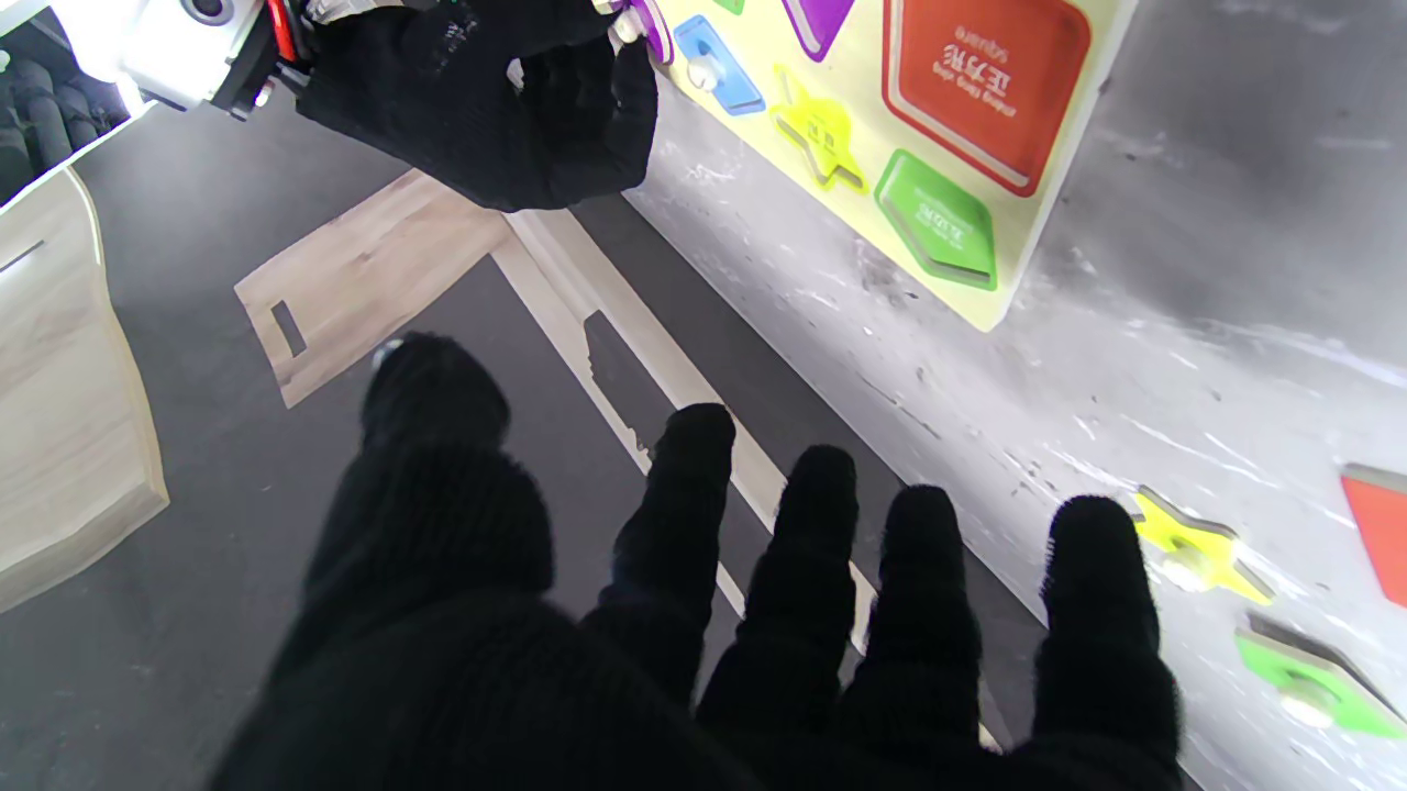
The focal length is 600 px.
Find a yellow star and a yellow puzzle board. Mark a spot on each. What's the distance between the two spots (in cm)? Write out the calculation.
Yellow star: pixel (813, 122), depth ≈ 19.2 cm
Yellow puzzle board: pixel (822, 80), depth ≈ 17.3 cm
Difference in the image plane ≈ 0.4 cm
Depth difference = 19.2 − 17.3 = 1.9 cm
Total distance = √(difference in the image plane² + depth difference²) = √(0.4² + 1.9²) = 1.9 cm
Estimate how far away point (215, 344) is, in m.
0.577
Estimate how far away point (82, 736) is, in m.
0.464
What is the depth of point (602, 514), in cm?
49.2
